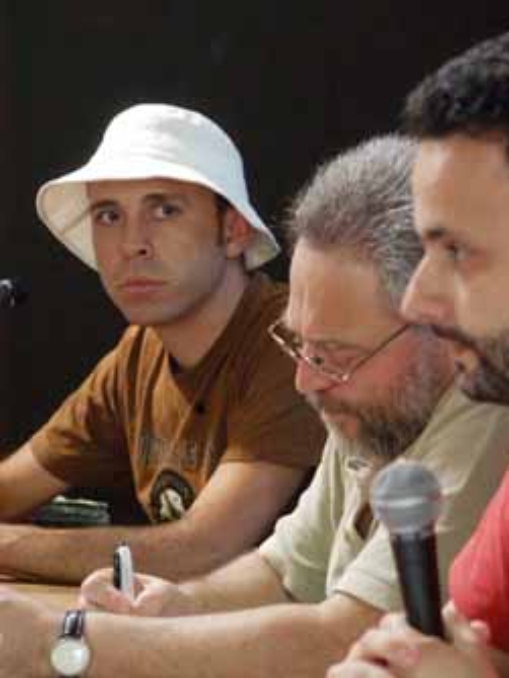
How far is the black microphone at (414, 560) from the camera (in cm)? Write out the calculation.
Opposite edges: (414, 460), (419, 632)
Actual span parallel to the image plane ≈ 11.8 cm
Apparent span = √((419 - 414)² + (632 - 460)²) = 172 px
Focal length ≈ 2970 px
Distance from the camera = focal length · actual span / apparent span = 2970 · 11.8 / 172 = 203.8 cm
